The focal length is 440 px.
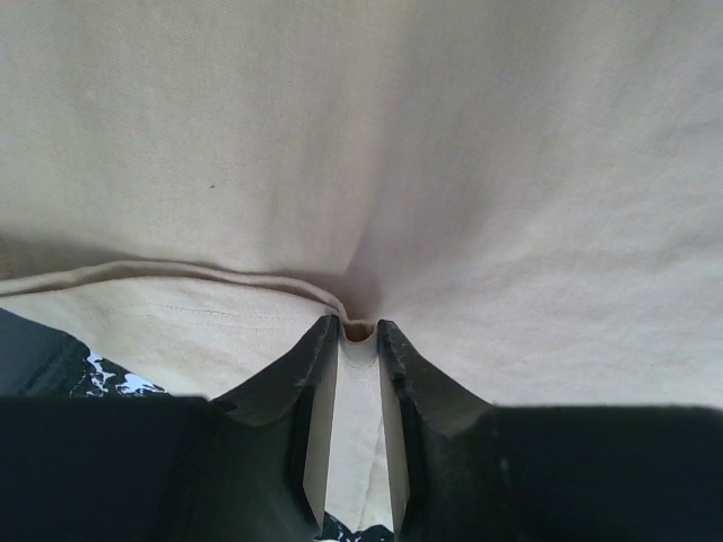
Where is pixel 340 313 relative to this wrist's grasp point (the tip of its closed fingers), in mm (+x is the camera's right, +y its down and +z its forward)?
(-6, -5, 15)

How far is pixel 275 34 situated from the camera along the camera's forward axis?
0.367 feet

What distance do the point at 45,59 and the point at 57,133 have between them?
2.3cm

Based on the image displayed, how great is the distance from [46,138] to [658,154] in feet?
0.598

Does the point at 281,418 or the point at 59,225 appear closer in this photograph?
the point at 281,418

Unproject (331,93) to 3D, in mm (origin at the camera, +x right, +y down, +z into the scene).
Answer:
(-9, -50, 119)

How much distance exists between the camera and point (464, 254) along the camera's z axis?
5.68 inches

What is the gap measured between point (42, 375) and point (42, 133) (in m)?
0.141

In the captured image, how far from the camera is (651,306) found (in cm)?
14.6

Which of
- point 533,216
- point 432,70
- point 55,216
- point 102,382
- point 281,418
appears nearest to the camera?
point 281,418

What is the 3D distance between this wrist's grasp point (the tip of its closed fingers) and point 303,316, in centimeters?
2.9

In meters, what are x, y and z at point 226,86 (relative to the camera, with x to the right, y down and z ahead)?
(-0.038, -0.053, 0.122)

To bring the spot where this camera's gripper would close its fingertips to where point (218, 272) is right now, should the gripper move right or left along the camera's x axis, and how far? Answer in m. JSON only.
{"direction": "left", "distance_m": 0.052}

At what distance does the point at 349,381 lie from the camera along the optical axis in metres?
0.189

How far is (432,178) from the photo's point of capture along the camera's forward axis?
0.428 ft

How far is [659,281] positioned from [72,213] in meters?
0.201

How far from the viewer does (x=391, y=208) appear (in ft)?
0.453

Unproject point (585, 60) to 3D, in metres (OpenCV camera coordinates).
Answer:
(0.054, -0.052, 0.106)

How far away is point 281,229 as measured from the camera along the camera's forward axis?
0.148 metres

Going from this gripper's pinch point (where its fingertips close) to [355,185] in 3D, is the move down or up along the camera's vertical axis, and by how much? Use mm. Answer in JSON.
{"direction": "up", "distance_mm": 47}

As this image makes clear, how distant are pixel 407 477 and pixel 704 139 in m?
0.115

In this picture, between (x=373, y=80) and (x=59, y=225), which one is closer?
(x=373, y=80)

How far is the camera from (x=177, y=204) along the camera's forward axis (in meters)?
0.148

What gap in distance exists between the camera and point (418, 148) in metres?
0.126

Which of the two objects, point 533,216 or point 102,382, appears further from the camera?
point 102,382

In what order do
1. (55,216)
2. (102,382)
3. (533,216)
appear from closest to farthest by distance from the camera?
(533,216) < (55,216) < (102,382)

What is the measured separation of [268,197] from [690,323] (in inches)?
5.84
